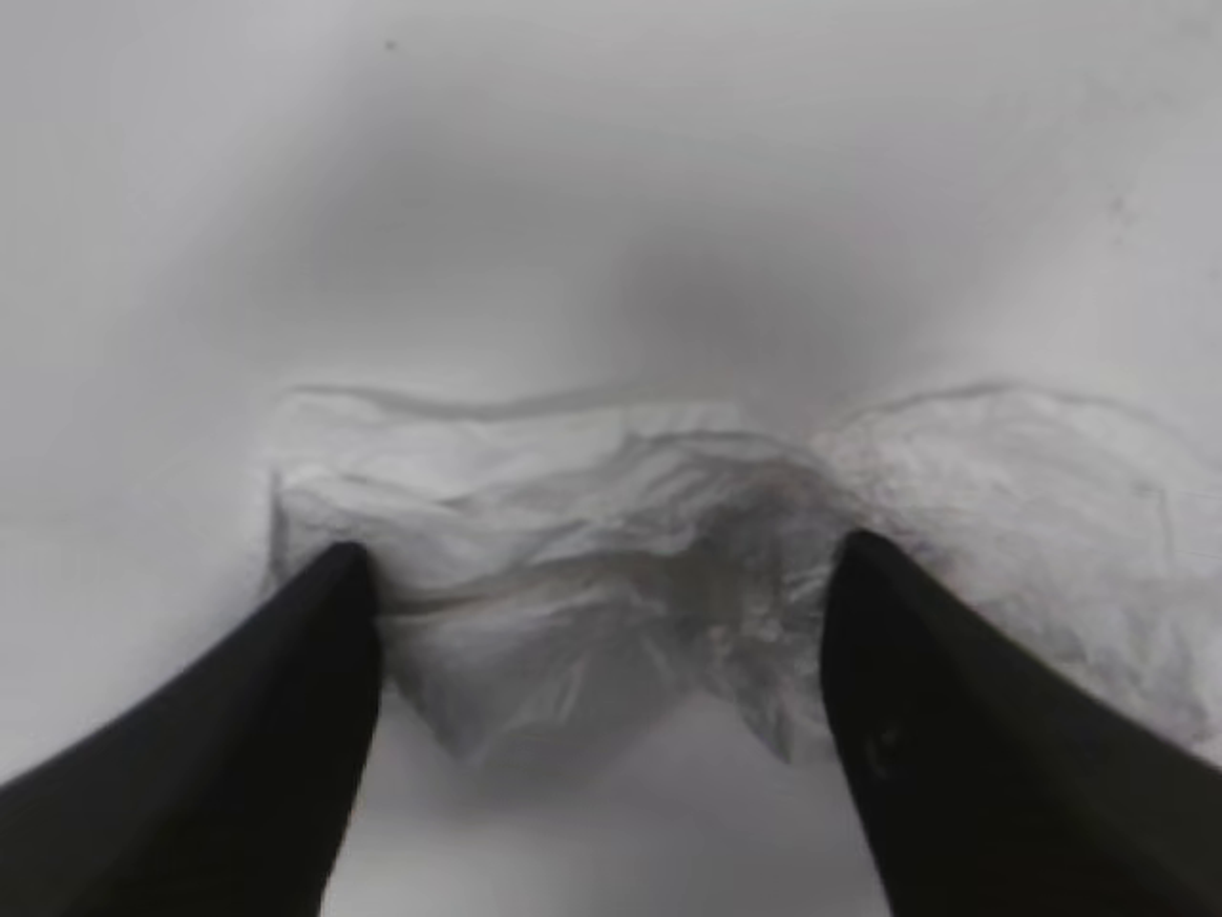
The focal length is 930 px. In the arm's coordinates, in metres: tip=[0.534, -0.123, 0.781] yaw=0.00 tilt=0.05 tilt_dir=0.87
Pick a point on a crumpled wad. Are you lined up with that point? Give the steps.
Crumpled wad: pixel (726, 554)
Going straight down, the gripper lands at: (606, 620)
Offset right in the image ≈ 0.015 m
Offset up in the image ≈ 0.009 m
Image right, in the arm's axes = (cos(yaw), sin(yaw)) = (cos(0.00), sin(0.00)) = (1.000, 0.000)
Image up, in the arm's axes = (-sin(yaw), cos(yaw)) = (0.000, 1.000)
Move = offset right × image right + offset up × image up = 0.015 × (1.000, 0.000) + 0.009 × (0.000, 1.000) = (0.015, 0.009) m
New position = tip + move = (0.534, -0.123) + (0.015, 0.009) = (0.549, -0.114) m
Distance to move = √(0.015² + 0.009²) = 0.017 m
Lined up (within 0.02 m)? 0.017 < 0.02, so yes
